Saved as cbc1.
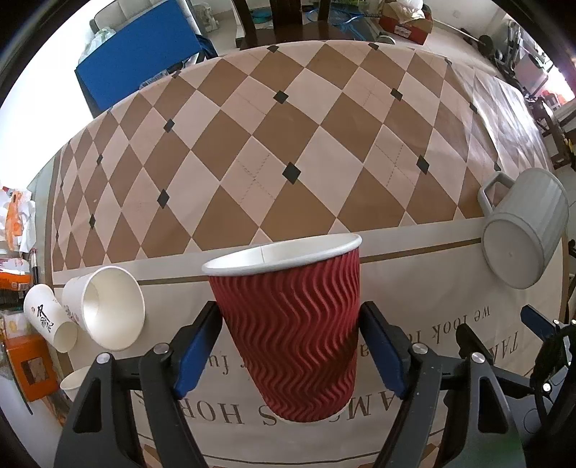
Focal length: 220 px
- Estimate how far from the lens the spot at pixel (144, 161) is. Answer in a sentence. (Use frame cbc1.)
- It's roughly 187 mm from the lens.
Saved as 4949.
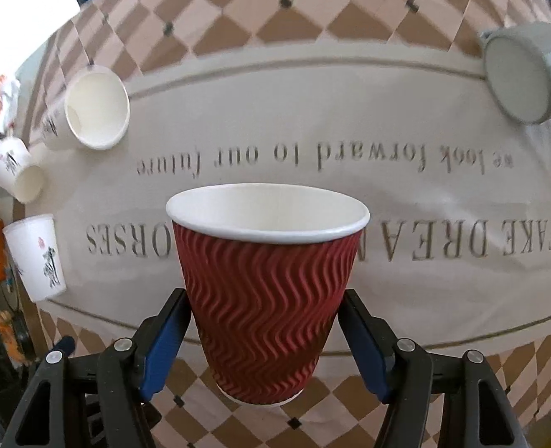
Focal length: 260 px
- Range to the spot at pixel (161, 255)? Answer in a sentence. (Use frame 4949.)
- The spot at pixel (161, 255) sits about 204 mm away.
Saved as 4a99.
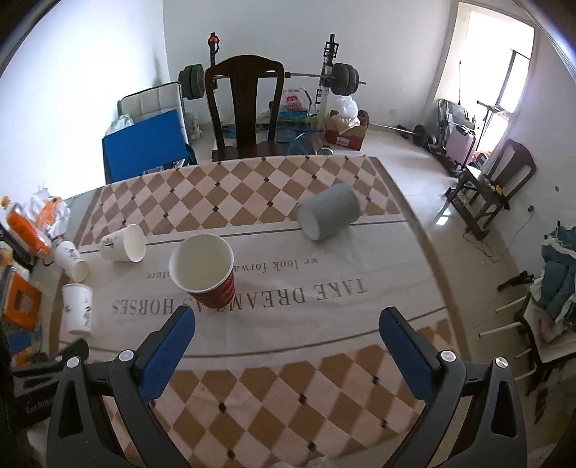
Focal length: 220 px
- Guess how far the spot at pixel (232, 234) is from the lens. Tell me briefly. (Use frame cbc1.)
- Around 176 mm.
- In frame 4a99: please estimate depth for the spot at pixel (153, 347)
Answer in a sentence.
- It's about 76 mm away.
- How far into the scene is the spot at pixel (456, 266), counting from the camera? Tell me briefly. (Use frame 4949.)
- About 162 mm from the camera.
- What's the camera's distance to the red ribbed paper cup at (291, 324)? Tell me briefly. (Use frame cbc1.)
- 85 mm.
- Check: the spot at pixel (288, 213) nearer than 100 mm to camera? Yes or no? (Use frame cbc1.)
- No
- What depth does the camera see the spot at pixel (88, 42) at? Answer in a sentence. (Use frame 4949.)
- I'd estimate 217 mm.
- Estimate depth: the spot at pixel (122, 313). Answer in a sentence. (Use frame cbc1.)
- The spot at pixel (122, 313) sits about 151 mm away.
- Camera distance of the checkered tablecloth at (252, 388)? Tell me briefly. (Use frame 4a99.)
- Roughly 282 mm from the viewpoint.
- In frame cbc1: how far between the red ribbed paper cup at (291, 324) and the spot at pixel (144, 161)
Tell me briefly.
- Roughly 222 mm in a straight line.
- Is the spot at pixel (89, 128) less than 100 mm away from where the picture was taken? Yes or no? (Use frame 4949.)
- No
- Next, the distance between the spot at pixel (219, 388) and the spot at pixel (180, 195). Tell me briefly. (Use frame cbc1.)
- Around 183 mm.
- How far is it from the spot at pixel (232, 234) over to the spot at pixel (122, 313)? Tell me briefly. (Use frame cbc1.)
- Somewhere around 129 mm.
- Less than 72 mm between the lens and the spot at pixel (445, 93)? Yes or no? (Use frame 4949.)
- No
